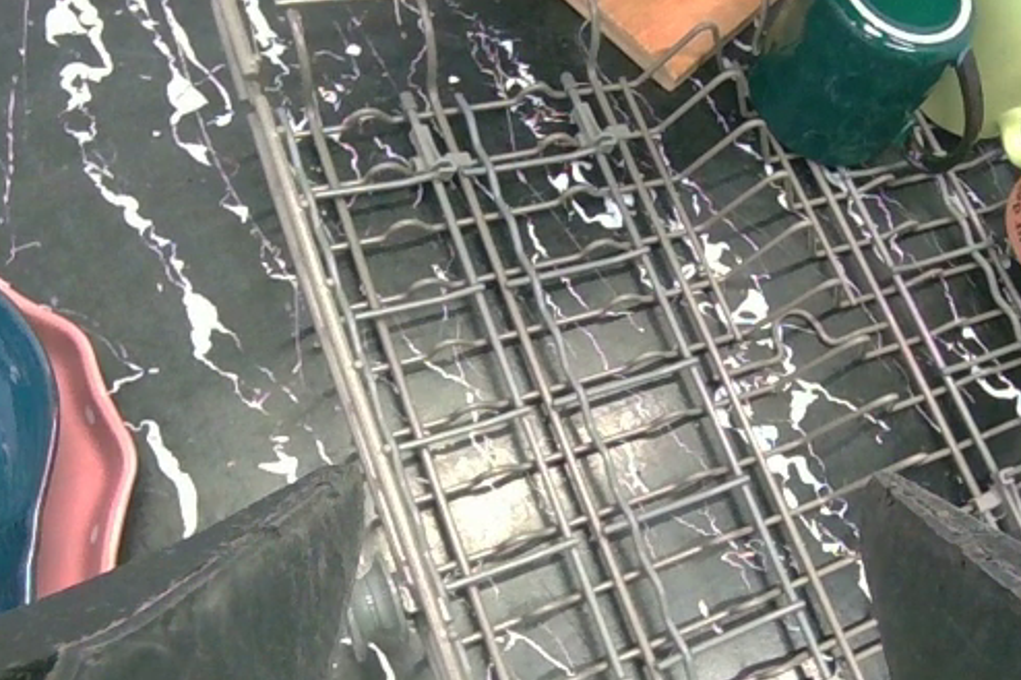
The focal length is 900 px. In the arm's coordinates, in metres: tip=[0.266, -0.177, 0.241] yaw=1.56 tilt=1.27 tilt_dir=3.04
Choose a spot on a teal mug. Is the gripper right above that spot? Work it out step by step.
Teal mug: at (867, 34)
Going straight down, the gripper lands at: (454, 634)
Gap right in the picture ≈ 0.153 m
Gap up in the picture ≈ 0.255 m
Picture right, in the arm's axes = (cos(yaw), sin(yaw)) = (cos(1.56), sin(1.56)) = (0.011, 1.000)
Picture up, in the arm's axes = (-sin(yaw), cos(yaw)) = (-1.000, 0.011)
Move = gap right × picture right + gap up × picture up = 0.153 × (0.011, 1.000) + 0.255 × (-1.000, 0.011) = (-0.253, 0.156) m
New position = tip + move = (0.266, -0.177) + (-0.253, 0.156) = (0.013, -0.021) m
Distance to move = √((-0.253)² + 0.156²) = 0.297 m
Lined up (within 0.02 m)? 0.297 ≥ 0.02, so no
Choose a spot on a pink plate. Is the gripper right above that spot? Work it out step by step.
Pink plate: at (94, 445)
Going straight down, the gripper lands at: (454, 634)
Gap right in the picture ≈ -0.137 m
Gap up in the picture ≈ 0.061 m
Picture right, in the arm's axes = (cos(yaw), sin(yaw)) = (cos(1.56), sin(1.56)) = (0.011, 1.000)
Picture up, in the arm's axes = (-sin(yaw), cos(yaw)) = (-1.000, 0.011)
Move = gap right × picture right + gap up × picture up = -0.137 × (0.011, 1.000) + 0.061 × (-1.000, 0.011) = (-0.063, -0.136) m
New position = tip + move = (0.266, -0.177) + (-0.063, -0.136) = (0.203, -0.313) m
Distance to move = √((-0.063)² + (-0.136)²) = 0.150 m
Lined up (within 0.02 m)? 0.150 ≥ 0.02, so no
